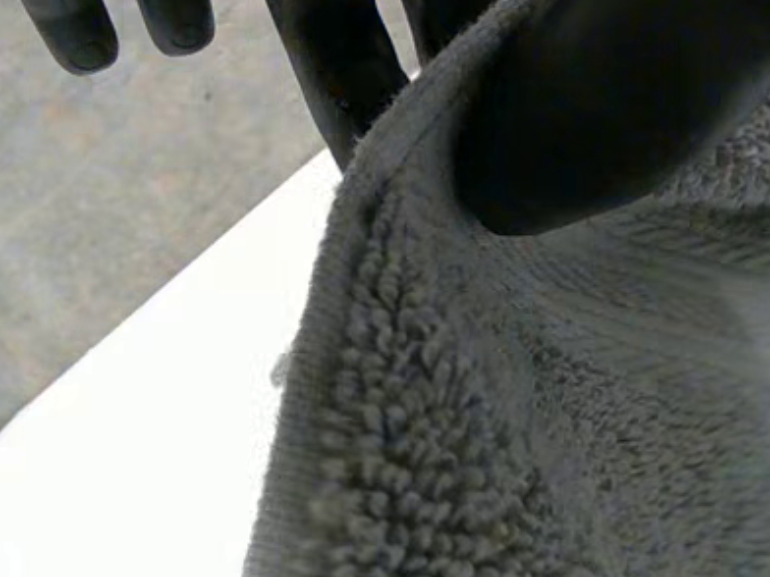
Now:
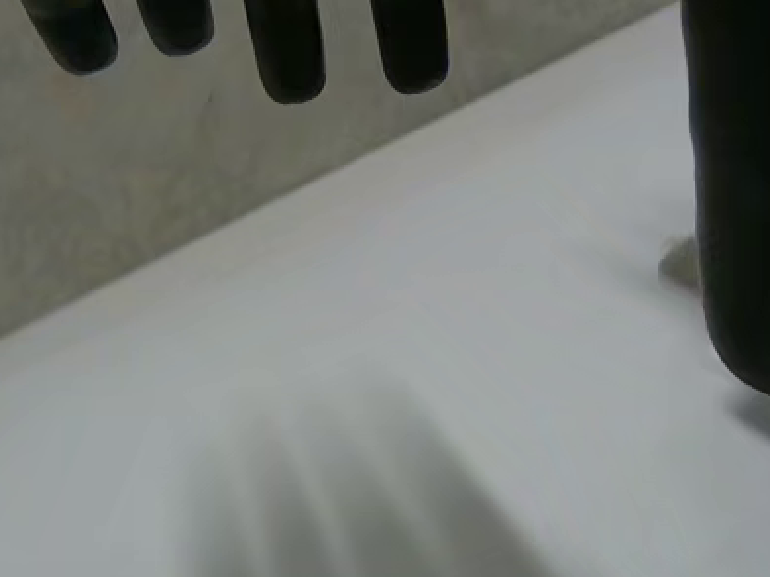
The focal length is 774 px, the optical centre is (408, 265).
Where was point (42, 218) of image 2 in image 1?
[83, 244]
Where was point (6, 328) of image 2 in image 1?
[78, 352]
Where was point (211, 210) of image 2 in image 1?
[235, 200]
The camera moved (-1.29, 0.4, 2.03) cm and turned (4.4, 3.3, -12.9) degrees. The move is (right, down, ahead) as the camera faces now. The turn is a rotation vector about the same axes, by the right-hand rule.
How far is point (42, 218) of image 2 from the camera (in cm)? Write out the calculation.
Match in image 1: (83, 244)
Lens distortion: small
Corrected for the turn = (83, 244) rotated by (-4.4, -3.3, 12.9) degrees = (37, 224)
Parallax in y = 224 − 218 = 6 px, too small to triangulate
Depth by eye ≈ 62.2 cm
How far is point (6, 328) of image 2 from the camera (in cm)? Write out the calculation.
Match in image 1: (78, 352)
Lens distortion: small
Corrected for the turn = (78, 352) rotated by (-4.4, -3.3, 12.9) degrees = (3, 331)
Parallax in x = 3 − 6 = -3 px, too small to triangulate
Depth by eye ≈ 63.2 cm
